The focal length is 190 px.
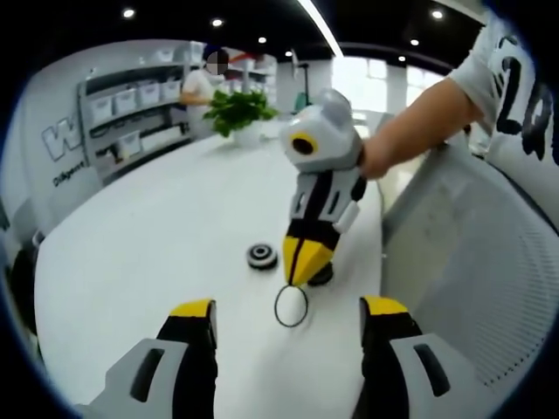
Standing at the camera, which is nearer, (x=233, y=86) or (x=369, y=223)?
(x=369, y=223)

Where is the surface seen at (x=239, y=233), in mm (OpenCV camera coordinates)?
(-79, 32, 314)

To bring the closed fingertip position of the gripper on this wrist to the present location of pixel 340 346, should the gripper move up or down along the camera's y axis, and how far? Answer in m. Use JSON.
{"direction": "down", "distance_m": 0.078}

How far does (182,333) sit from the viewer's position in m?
0.06

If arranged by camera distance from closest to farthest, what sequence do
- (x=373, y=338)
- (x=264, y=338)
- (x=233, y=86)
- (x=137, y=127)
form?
(x=373, y=338) → (x=264, y=338) → (x=137, y=127) → (x=233, y=86)

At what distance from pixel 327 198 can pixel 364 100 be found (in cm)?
529.5

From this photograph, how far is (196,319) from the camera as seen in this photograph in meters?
0.08

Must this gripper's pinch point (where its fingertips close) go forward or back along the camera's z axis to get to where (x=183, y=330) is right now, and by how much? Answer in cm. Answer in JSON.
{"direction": "back", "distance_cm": 5.2}

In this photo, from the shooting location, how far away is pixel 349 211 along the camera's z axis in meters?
0.17

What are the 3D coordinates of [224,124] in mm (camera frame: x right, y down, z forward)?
(-284, -419, 756)

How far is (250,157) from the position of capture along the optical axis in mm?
696

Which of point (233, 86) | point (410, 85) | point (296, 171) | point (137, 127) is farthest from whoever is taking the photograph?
point (410, 85)

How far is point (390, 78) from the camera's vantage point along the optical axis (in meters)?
3.36

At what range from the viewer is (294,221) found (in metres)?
0.20

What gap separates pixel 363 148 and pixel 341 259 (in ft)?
0.51

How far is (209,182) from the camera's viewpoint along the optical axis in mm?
513

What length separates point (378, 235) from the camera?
293mm

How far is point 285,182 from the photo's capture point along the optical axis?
1.589ft

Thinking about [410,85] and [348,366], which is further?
[410,85]

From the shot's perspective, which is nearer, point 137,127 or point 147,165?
point 147,165

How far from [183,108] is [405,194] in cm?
321.9

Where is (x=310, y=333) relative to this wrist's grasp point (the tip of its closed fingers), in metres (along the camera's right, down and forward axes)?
(0.023, 0.068, 0.054)

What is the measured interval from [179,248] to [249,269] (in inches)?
5.52

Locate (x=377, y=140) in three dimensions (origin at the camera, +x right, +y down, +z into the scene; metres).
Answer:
(0.124, -0.100, 0.215)

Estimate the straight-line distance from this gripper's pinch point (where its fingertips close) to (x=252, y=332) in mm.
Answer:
98

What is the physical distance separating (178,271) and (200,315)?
0.669ft

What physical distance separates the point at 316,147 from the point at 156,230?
35.6 centimetres
